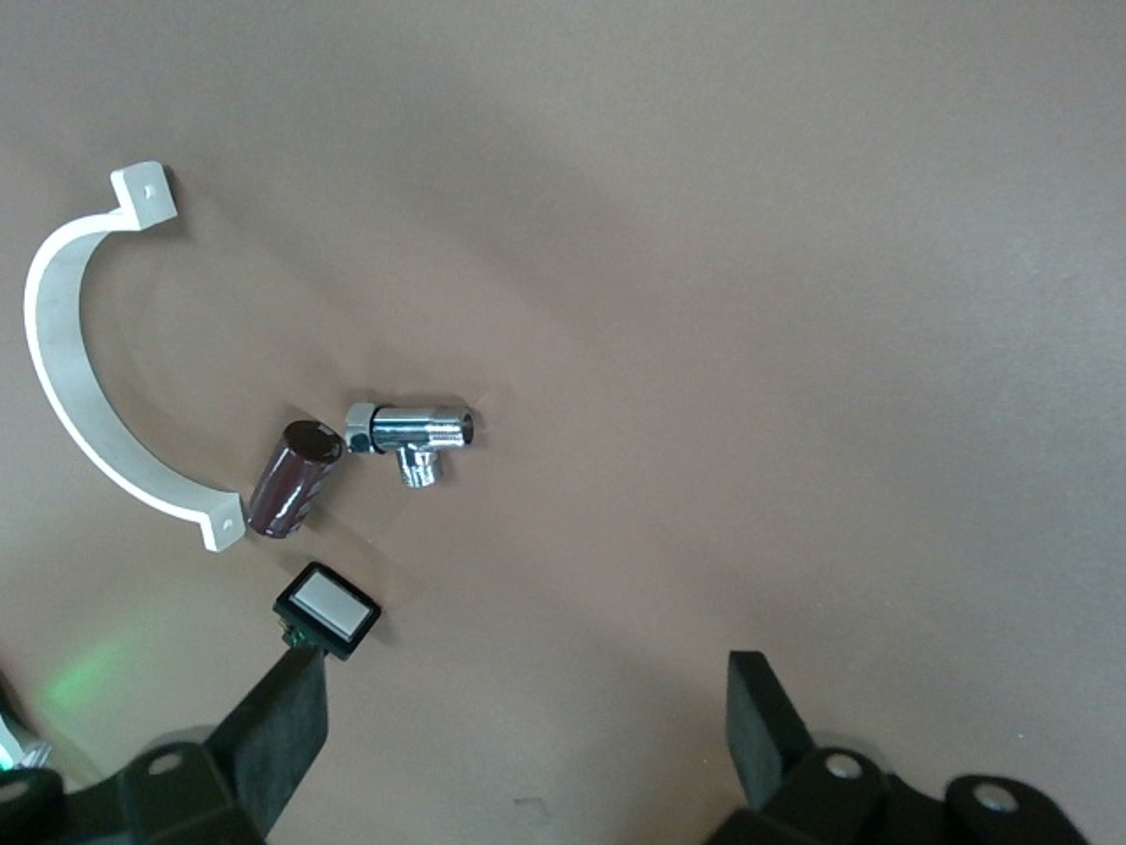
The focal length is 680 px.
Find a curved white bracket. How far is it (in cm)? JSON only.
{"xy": [71, 379], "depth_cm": 36.4}
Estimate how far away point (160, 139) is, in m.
0.306
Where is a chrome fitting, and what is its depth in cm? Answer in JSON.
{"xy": [414, 432], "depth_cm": 31.4}
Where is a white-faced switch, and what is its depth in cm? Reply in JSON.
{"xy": [328, 609], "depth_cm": 37.3}
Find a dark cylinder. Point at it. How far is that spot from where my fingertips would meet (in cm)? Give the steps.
Where the fingertips would meet: pixel (525, 688), depth ≈ 16.4 cm
Dark cylinder: pixel (291, 476), depth ≈ 33.3 cm
Ahead = object depth − fingertip depth = 33.3 − 16.4 = 16.9 cm
Right of the fingertips ≈ -12.6 cm
Down from the fingertips ≈ -4.0 cm
Total distance = √(ahead² + right² + down²) = √(16.9² + (-12.6)² + (-4.0)²) = 21.5 cm
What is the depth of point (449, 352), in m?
0.314
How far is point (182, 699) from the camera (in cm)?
47.8
